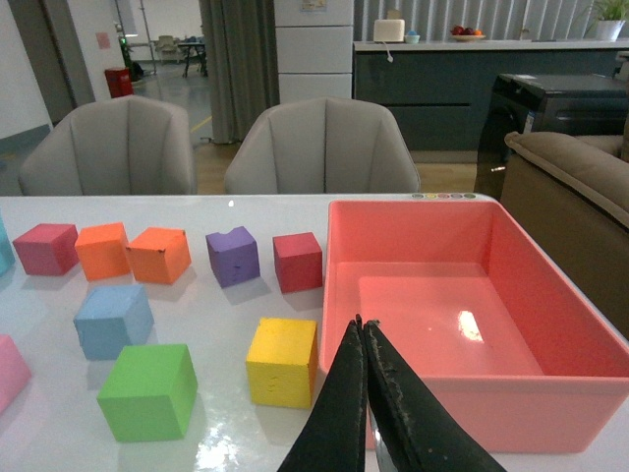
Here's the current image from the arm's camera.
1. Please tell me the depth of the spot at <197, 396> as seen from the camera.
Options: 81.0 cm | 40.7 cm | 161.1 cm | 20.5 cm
40.7 cm
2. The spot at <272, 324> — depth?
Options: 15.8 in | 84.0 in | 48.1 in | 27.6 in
15.8 in
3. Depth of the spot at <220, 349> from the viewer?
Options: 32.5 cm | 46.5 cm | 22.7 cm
46.5 cm
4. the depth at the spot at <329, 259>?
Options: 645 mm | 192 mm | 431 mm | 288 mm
431 mm
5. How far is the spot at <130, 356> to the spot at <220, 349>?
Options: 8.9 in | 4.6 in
4.6 in
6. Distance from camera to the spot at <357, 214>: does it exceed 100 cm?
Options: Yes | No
No
